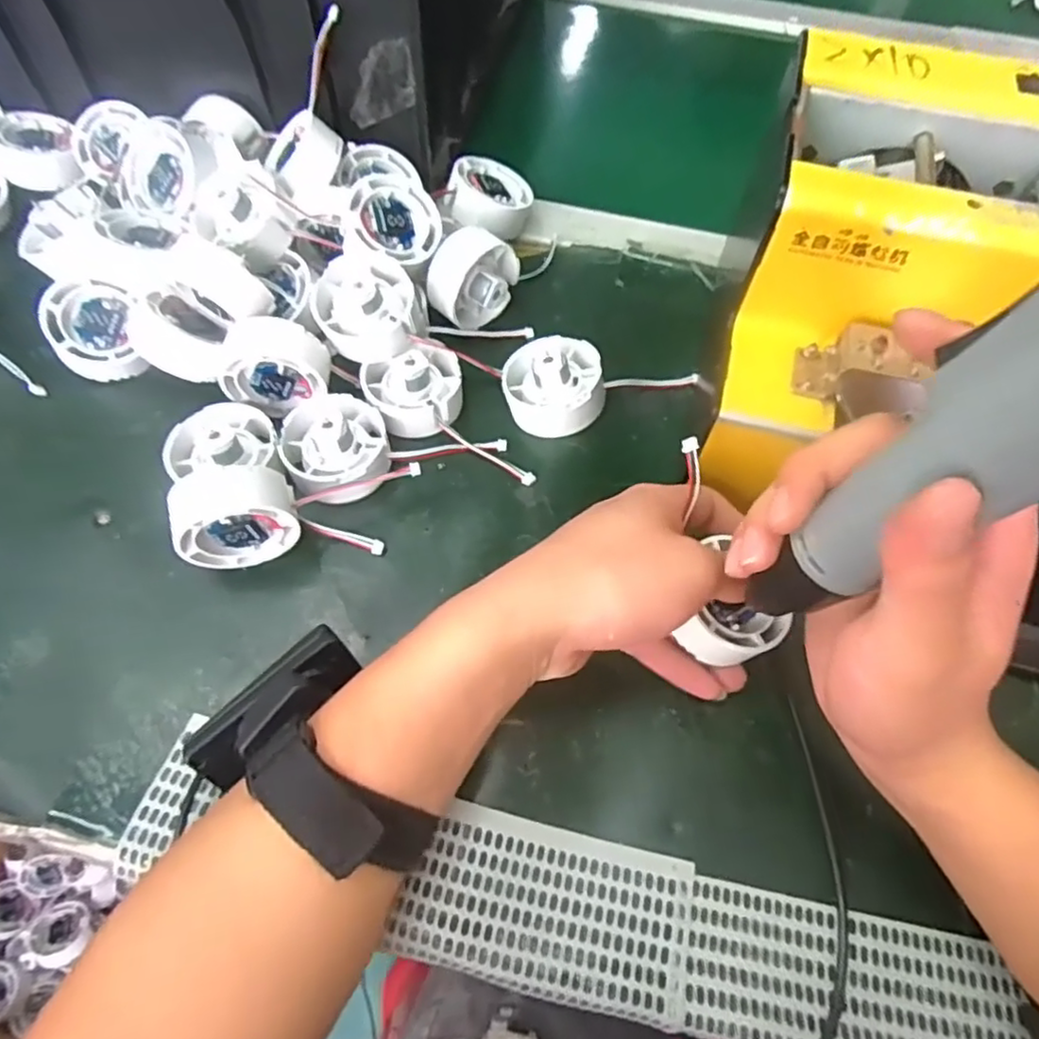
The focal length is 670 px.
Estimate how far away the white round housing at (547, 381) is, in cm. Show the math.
Edge pixels: (501, 387), (605, 387)
True size: about 5.7 cm
Size in pixels = 605 - 501 = 104 px
Depth = focal length * true size / size in pixels = 670 * 5.7 / 104 = 36.7 cm
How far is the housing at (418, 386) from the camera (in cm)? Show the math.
Edge pixels: (362, 391), (463, 391)
True size: about 5.6 cm
Size in pixels = 463 - 362 = 101 px
Depth = focal length * true size / size in pixels = 670 * 5.6 / 101 = 37.1 cm
